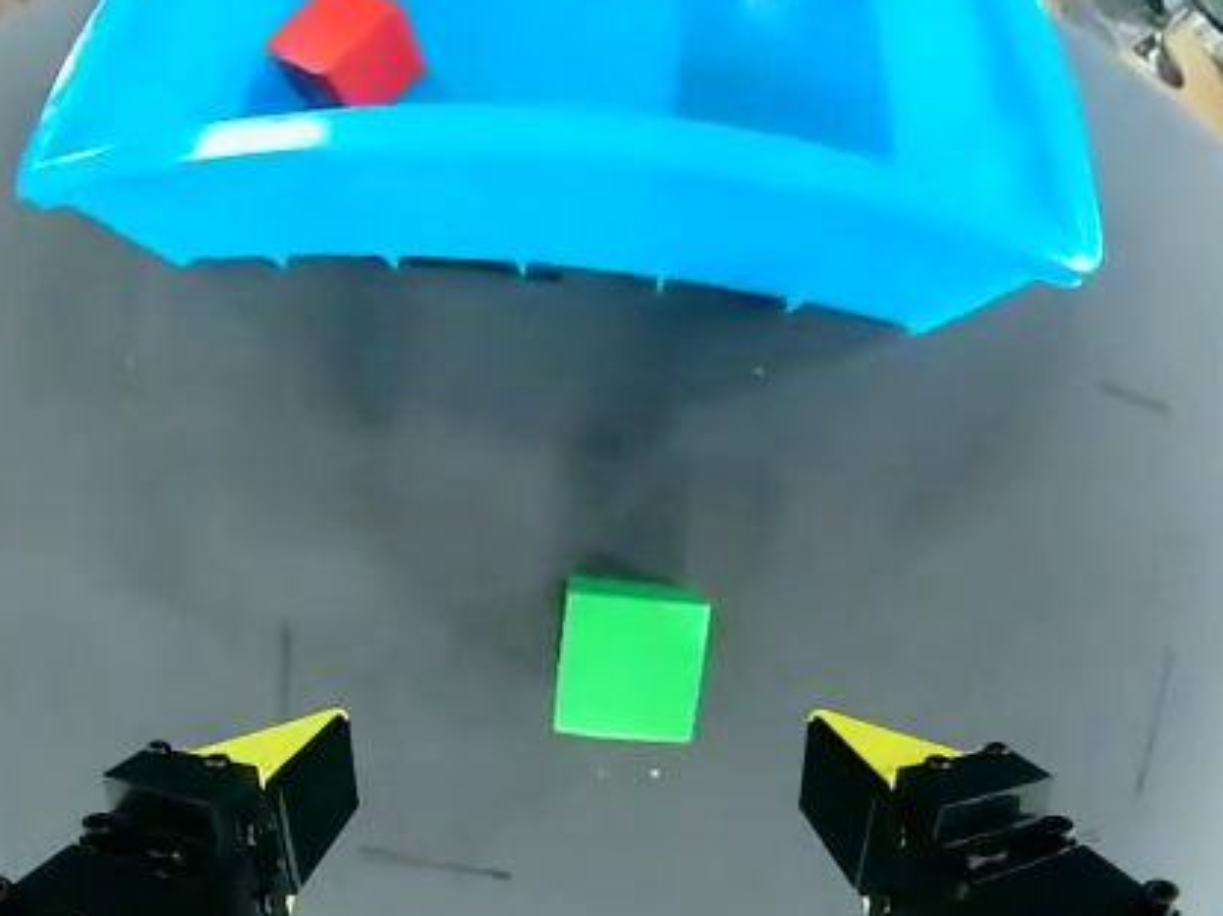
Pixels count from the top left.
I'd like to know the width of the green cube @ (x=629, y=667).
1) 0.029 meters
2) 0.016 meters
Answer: 1)
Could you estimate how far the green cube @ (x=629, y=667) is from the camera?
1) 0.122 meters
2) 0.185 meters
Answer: 1)
